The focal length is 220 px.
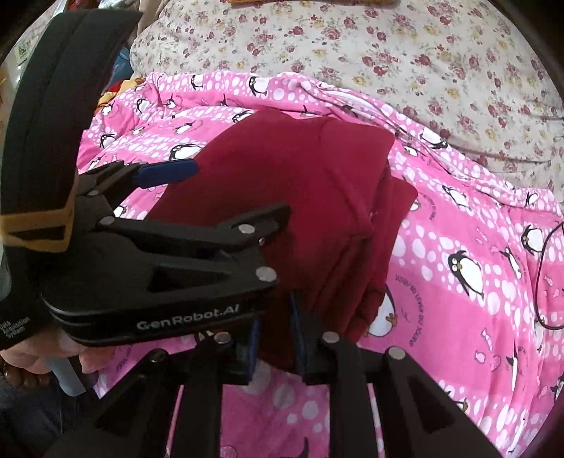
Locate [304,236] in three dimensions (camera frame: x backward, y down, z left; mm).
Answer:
(-122, -3, -18)

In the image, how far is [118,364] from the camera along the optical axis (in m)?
0.114

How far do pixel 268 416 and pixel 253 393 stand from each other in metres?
0.018

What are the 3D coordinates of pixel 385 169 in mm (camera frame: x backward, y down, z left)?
(-151, -57, -90)

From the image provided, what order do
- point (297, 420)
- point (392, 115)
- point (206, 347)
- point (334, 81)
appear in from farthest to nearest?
point (334, 81)
point (392, 115)
point (297, 420)
point (206, 347)

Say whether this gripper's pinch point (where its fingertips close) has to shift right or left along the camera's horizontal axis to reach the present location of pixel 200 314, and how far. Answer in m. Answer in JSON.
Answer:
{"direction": "left", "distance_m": 0.024}

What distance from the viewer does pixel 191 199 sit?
0.497 feet

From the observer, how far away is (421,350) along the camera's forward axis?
110mm

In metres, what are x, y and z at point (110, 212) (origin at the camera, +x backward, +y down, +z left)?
(-0.074, -0.012, 0.071)

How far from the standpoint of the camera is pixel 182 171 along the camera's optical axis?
158 mm

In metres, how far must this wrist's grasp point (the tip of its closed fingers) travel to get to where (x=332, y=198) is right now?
0.072

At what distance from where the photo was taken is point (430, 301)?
0.130 m

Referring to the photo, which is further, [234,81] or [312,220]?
[234,81]

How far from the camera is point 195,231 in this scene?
8.0 cm

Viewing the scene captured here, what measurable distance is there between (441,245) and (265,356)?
0.605ft

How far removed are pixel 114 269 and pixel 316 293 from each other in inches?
3.71

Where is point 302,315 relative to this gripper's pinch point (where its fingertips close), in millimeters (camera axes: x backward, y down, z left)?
(38, -3, -12)

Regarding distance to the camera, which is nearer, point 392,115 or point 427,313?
point 427,313

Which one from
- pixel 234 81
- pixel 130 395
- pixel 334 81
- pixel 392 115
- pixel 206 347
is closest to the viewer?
pixel 130 395

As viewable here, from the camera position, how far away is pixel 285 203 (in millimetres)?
126

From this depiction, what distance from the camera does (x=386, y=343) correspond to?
11.8cm

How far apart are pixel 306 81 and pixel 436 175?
0.263 meters

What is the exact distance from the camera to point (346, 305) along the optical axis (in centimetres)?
11.3

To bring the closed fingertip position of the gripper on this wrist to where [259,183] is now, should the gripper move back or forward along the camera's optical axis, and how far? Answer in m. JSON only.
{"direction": "forward", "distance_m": 0.022}

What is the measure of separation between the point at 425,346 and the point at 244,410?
0.128m

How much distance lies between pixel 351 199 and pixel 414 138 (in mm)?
253

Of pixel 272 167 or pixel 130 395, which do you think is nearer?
pixel 130 395
